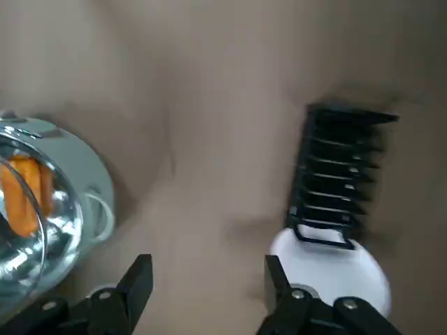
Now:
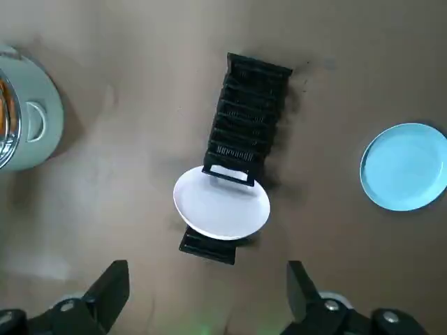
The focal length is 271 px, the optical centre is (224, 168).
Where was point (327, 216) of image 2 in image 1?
[423, 262]
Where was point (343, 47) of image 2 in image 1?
[433, 78]
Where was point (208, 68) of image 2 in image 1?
[282, 116]
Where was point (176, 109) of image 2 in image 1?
[247, 167]
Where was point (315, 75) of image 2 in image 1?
[403, 112]
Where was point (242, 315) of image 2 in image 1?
out of view
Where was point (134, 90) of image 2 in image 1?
[196, 150]
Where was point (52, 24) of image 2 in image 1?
[90, 85]
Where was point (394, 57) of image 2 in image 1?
out of view
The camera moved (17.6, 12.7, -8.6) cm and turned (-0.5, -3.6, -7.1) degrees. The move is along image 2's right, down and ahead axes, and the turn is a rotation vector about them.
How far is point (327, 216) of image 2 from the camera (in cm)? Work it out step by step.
In image 1: (423, 262)
Lens distortion: small
Without the rotation = (423, 262) rotated by (0.5, 3.6, 7.1) degrees = (436, 290)
Shift in x = 436 - 327 = 109 px
Pixels from centre = 436 - 224 = 212 px
Depth = (focal length · move right - pixels from centre · move ahead) / shift = (271 · 17.6 - 212 · (-8.6)) / 109 = (4769.6 - (-1823.2)) / 109 = 6592.8 / 109 = 60.5 cm
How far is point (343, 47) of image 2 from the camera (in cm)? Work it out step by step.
In image 1: (433, 78)
Lens distortion: small
Without the rotation = (433, 78) rotated by (0.5, 3.6, 7.1) degrees = (473, 100)
Shift in x = 473 - 343 = 130 px
Pixels from centre = 473 - 224 = 249 px
Depth = (focal length · move right - pixels from centre · move ahead) / shift = (271 · 17.6 - 249 · (-8.6)) / 130 = (4769.6 - (-2141.4)) / 130 = 6911 / 130 = 53.2 cm
